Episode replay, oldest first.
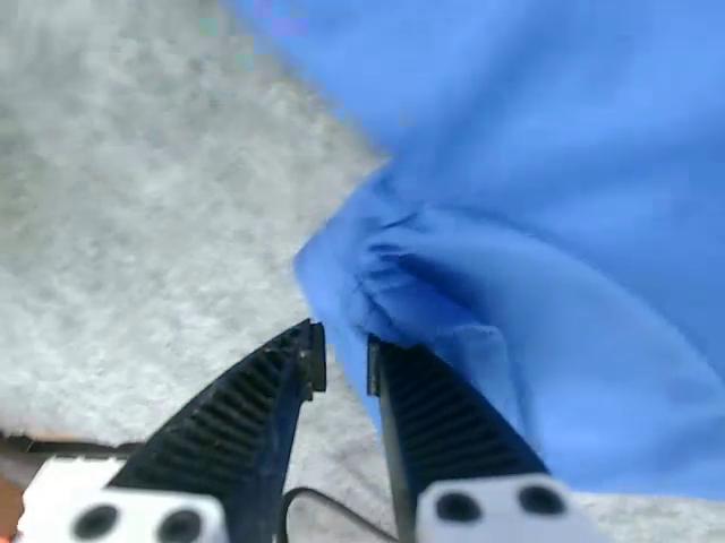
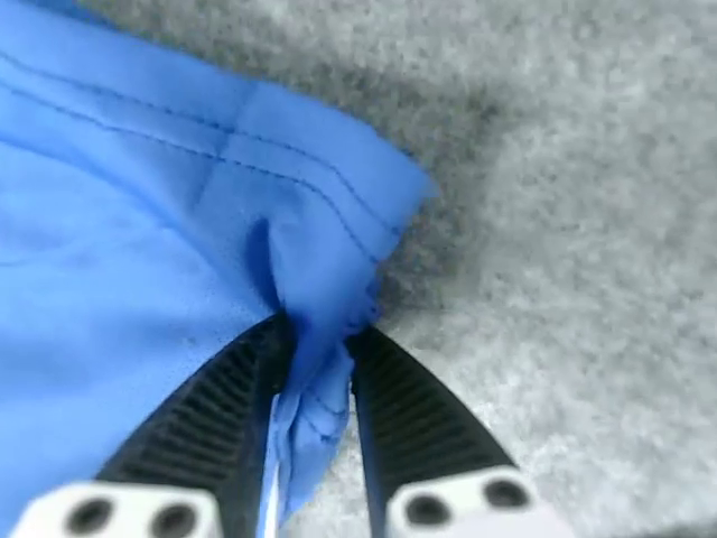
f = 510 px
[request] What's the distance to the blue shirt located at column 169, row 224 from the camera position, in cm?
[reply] 11.4
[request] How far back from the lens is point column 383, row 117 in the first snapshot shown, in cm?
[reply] 10.1
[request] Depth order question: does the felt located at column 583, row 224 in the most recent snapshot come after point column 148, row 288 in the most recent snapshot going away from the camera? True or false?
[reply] false
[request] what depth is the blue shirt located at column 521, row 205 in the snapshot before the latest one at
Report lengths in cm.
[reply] 10.6
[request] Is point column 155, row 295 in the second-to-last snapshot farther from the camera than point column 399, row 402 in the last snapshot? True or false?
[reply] true
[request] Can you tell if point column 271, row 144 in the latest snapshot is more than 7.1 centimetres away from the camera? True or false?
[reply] true
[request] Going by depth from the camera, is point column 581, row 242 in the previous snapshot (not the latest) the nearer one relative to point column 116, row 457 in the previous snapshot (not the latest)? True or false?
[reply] true
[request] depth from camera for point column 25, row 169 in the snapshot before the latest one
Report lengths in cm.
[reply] 12.5
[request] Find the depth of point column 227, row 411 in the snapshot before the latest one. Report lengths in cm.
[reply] 9.7
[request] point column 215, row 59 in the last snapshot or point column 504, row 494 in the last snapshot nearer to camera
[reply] point column 504, row 494 in the last snapshot
